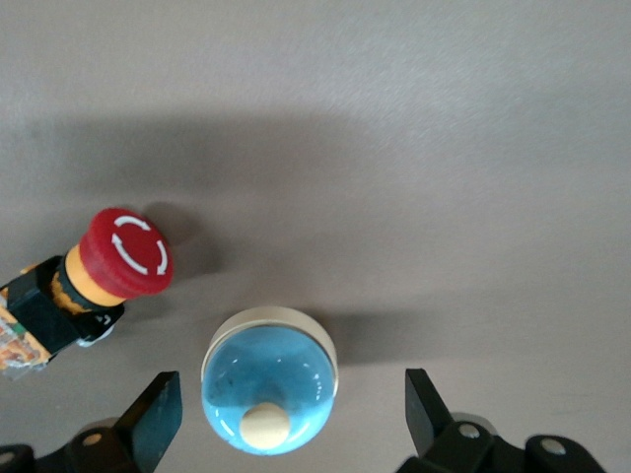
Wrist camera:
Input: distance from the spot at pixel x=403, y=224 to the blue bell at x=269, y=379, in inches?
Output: 3.4 inches
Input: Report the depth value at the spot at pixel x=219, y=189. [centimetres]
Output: 16.0 centimetres
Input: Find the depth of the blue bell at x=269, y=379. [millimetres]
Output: 151 millimetres
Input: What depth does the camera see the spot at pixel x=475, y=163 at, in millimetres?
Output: 159 millimetres
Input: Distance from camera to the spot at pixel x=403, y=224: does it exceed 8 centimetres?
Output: yes
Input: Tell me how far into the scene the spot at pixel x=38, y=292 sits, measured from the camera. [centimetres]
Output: 14.4 centimetres
